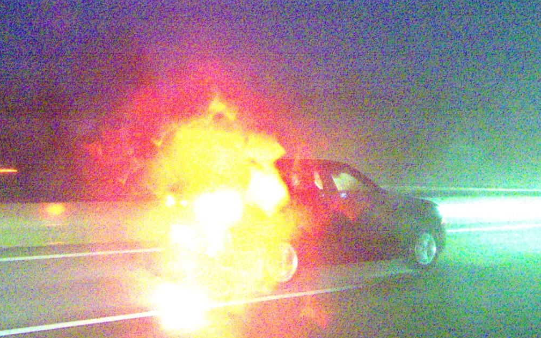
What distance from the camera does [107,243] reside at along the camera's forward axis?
5388 mm

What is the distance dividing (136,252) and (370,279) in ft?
11.2

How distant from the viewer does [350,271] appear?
7872mm

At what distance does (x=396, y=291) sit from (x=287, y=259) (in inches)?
54.4

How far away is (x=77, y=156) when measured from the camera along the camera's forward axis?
5373 mm

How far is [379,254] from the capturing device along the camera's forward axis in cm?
951

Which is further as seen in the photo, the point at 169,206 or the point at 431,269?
the point at 431,269

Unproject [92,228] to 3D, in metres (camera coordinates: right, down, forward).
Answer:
(-1.84, 0.59, 5.26)

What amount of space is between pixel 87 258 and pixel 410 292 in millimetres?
3931

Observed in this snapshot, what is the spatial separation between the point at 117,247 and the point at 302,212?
2604mm

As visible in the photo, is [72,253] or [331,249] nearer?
[72,253]

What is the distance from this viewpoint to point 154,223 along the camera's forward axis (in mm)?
5722

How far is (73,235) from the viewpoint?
5162 millimetres

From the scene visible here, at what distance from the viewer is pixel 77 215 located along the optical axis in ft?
17.3

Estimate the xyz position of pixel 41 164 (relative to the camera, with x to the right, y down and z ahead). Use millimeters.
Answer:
(-2389, -40, 5268)

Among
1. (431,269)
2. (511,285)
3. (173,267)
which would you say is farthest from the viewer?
(431,269)

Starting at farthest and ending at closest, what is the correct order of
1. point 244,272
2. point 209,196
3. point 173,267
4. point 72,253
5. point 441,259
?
1. point 441,259
2. point 244,272
3. point 209,196
4. point 173,267
5. point 72,253

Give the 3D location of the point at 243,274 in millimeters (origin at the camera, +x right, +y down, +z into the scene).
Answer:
(-395, 1395, 7298)

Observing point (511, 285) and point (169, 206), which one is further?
point (511, 285)

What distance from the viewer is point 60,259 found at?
16.9ft

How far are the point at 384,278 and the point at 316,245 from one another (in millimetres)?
1061

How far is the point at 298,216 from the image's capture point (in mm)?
6966

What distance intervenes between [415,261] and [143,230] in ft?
16.1
